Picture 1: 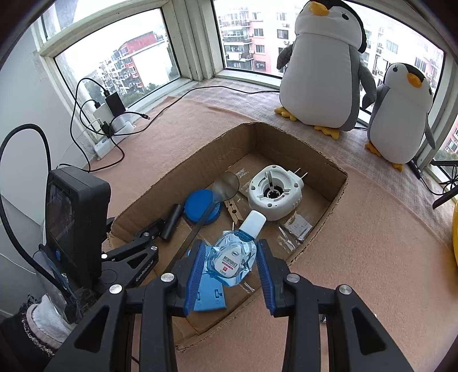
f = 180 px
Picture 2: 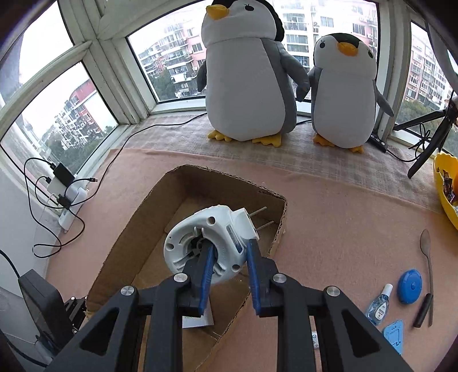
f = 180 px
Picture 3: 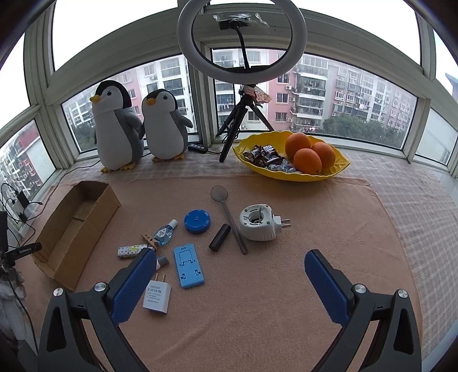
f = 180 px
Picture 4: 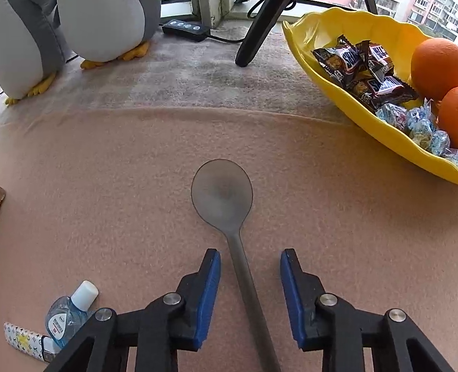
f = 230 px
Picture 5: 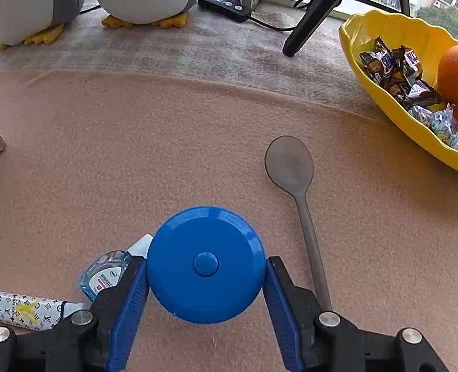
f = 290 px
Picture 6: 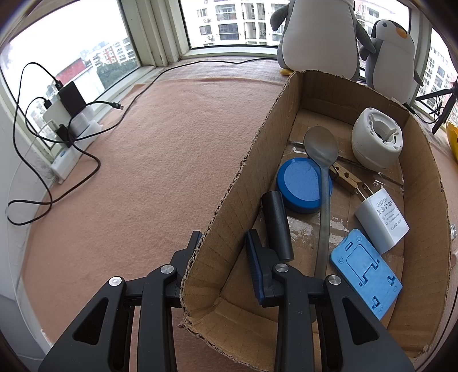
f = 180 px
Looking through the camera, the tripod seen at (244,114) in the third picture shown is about 16 in away.
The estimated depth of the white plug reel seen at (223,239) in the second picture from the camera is 4 in.
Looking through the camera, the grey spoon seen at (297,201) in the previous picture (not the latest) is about 8 in away.
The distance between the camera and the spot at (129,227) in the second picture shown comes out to 8 in.
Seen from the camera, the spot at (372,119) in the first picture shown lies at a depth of 9 in.
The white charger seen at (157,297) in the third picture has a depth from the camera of 8 in.
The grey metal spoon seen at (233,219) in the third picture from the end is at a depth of 5 in.
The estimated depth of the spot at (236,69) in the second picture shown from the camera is 9 in.
